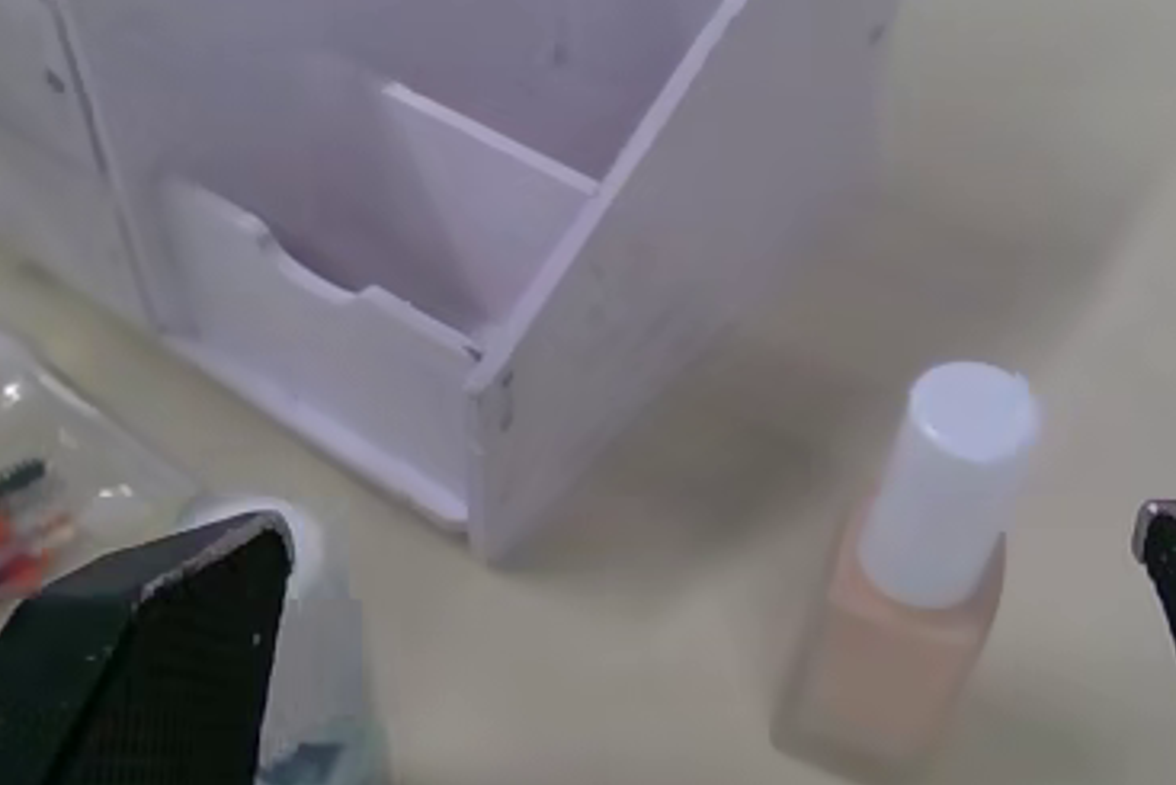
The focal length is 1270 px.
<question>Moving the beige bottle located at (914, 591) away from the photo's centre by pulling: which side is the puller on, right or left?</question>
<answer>Right</answer>
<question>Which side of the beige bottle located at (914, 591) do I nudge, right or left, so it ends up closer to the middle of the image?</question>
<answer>Right</answer>
